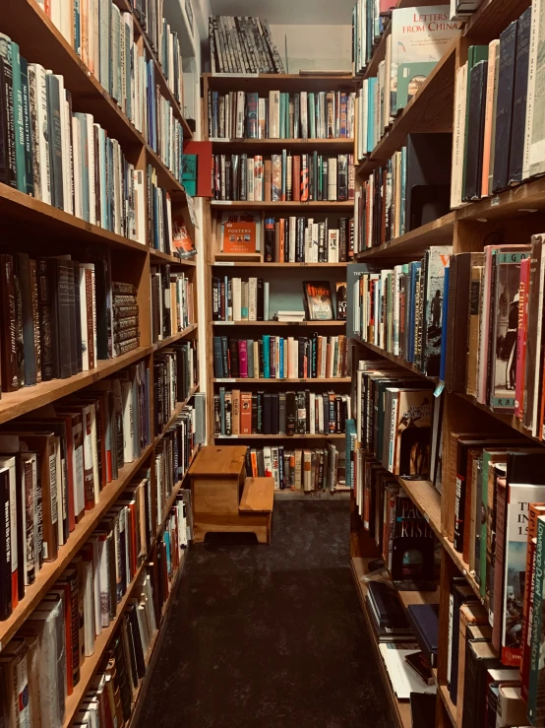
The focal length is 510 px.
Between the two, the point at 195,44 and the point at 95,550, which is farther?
the point at 195,44

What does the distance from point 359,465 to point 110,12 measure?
183 cm

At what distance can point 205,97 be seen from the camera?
10.1ft

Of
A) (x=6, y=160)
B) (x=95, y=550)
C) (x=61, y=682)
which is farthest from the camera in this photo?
(x=95, y=550)

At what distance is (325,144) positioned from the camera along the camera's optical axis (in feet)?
10.3

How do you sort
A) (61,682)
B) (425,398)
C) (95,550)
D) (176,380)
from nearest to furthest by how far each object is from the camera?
(61,682), (95,550), (425,398), (176,380)

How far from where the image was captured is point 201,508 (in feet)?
8.88

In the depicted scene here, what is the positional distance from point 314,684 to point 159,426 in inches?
42.4

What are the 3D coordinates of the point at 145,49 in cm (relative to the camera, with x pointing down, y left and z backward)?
(-118, 48, -190)

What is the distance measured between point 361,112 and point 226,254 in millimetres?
1403

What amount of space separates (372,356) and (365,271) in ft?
1.34

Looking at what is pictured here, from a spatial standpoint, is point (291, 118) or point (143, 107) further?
point (291, 118)

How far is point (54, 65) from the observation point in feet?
3.81

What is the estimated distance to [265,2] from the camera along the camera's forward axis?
120 inches

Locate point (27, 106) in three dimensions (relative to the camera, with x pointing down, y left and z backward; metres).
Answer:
(-0.48, 0.45, -0.94)

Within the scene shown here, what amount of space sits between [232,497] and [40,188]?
1994 millimetres

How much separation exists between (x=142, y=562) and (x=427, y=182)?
4.99 ft

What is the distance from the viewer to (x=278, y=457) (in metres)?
3.33

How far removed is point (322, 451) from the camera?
3.33 m

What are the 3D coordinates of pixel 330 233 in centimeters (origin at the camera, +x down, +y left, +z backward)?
(-82, -36, -321)

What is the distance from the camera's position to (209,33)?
310 cm

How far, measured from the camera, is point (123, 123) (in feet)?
5.11
